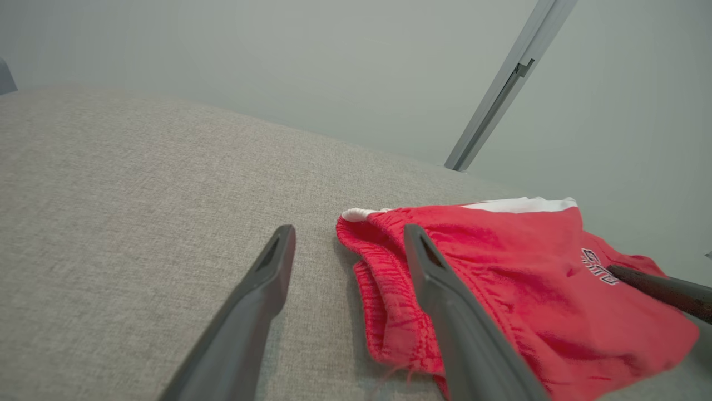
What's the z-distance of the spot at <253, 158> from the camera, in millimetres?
235 mm.
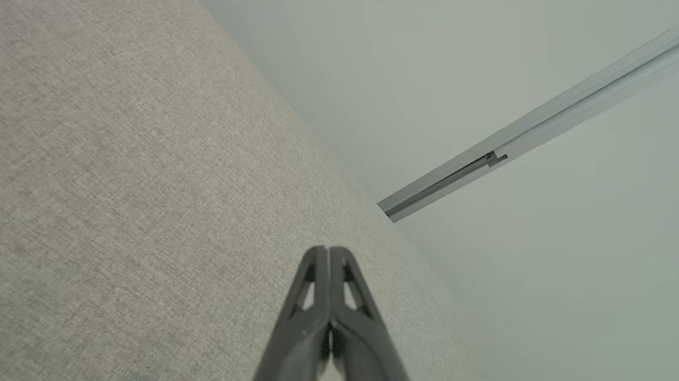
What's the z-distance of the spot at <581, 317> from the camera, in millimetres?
863 mm.
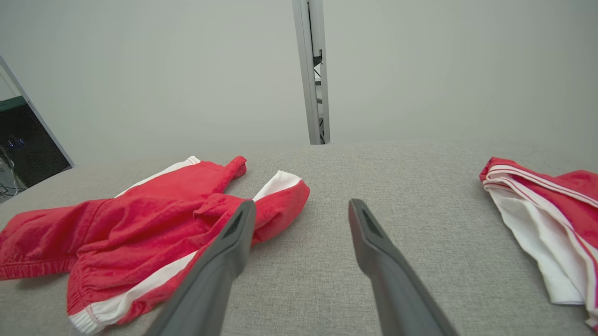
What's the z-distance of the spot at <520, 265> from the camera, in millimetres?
177 mm.
